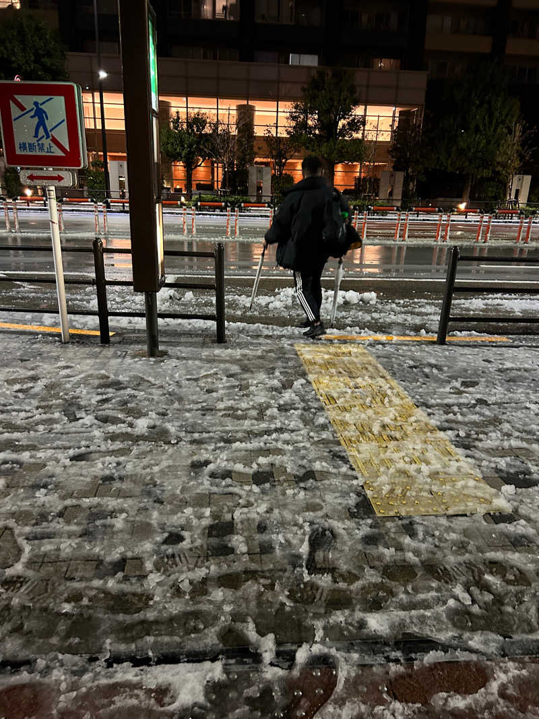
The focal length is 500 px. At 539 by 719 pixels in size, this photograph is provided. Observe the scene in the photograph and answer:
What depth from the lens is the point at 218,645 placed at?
211 centimetres

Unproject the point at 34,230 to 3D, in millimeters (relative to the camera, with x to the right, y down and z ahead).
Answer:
(-8687, -4772, 18469)

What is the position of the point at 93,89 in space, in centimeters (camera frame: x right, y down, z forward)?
(-1536, -2364, 4381)

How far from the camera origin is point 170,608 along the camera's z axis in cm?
229

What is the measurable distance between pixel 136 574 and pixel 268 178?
39693 mm

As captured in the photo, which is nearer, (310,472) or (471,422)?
(310,472)

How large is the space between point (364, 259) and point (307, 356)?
1009 cm

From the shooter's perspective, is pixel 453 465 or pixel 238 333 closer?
pixel 453 465

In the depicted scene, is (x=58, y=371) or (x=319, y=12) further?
(x=319, y=12)

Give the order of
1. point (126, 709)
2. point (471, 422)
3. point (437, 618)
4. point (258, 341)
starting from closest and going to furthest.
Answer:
1. point (126, 709)
2. point (437, 618)
3. point (471, 422)
4. point (258, 341)

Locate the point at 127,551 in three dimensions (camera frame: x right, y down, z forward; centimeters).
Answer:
(-75, 101, 262)

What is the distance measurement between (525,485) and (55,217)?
5.19m

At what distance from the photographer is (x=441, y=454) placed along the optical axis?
364cm

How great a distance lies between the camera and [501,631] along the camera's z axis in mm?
2211

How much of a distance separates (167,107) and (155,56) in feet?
148

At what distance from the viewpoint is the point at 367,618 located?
225 centimetres

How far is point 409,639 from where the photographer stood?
216 centimetres

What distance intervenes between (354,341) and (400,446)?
8.98 ft

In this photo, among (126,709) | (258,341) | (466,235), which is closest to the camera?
(126,709)

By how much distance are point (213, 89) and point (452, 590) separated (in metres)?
48.8

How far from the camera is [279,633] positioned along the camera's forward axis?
2180mm

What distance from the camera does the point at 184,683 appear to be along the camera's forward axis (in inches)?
76.8

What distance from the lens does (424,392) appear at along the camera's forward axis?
4.78 metres
